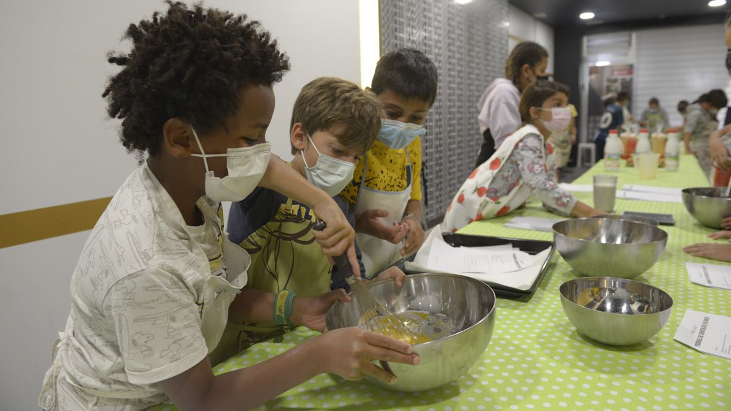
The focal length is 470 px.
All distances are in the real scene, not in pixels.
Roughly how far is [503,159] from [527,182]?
16 cm

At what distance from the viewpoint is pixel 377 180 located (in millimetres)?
1521

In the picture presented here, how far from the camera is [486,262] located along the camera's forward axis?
1.30m

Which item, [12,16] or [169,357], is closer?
[169,357]

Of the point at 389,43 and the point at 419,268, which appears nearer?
the point at 419,268

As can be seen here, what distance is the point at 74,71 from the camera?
1.74 meters

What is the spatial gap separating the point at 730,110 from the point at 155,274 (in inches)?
184

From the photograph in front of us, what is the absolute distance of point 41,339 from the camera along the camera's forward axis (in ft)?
5.71

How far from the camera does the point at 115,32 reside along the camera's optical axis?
1870mm

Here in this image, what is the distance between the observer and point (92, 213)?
1849mm

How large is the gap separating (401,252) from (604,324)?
71cm

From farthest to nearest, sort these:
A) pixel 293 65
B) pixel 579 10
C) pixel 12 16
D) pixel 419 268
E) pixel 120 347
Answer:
1. pixel 579 10
2. pixel 293 65
3. pixel 12 16
4. pixel 419 268
5. pixel 120 347

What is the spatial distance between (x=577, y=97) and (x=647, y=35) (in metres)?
1.82

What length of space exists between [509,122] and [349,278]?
103 inches

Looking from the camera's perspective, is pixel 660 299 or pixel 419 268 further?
pixel 419 268

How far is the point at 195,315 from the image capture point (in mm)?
685

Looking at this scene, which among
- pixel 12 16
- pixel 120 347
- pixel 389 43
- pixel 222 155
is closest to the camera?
pixel 120 347

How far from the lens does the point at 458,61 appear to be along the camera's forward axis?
516 centimetres

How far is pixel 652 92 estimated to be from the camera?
9.84 meters

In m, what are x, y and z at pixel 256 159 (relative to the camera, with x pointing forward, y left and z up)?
(0.82, 0.19, 0.08)

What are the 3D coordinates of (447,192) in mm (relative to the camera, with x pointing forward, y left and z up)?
(5160, -902, 141)

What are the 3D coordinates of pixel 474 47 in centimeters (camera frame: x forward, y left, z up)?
(555, -130, 187)

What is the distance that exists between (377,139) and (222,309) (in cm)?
84
